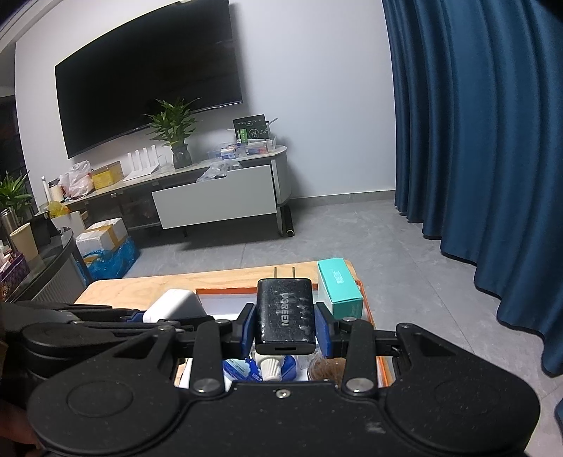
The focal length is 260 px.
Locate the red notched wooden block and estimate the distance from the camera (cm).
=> Not in frame
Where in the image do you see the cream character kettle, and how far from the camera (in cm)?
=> Cream character kettle not found
